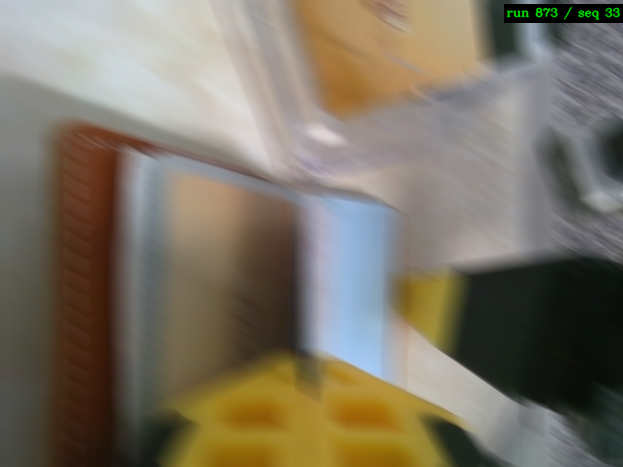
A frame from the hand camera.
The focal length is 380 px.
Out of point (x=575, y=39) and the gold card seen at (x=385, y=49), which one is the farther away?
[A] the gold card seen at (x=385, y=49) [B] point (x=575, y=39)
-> [B]
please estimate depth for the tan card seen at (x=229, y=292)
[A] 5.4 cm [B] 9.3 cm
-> [B]
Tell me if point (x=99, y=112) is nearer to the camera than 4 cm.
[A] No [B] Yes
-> [A]
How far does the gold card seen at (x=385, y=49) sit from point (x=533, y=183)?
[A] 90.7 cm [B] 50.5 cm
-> [B]
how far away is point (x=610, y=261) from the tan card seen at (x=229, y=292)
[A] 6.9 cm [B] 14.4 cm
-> [B]
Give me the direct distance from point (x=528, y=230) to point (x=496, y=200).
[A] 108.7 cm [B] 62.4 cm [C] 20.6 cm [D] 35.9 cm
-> [C]
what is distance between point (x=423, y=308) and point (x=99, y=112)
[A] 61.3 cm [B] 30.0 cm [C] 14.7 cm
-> [C]
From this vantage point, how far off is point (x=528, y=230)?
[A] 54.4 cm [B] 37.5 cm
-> [A]
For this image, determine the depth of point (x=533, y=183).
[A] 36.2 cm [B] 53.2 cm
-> [B]
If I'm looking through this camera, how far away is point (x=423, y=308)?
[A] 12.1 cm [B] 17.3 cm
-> [B]
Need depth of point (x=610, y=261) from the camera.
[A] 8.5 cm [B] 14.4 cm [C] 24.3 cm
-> [B]
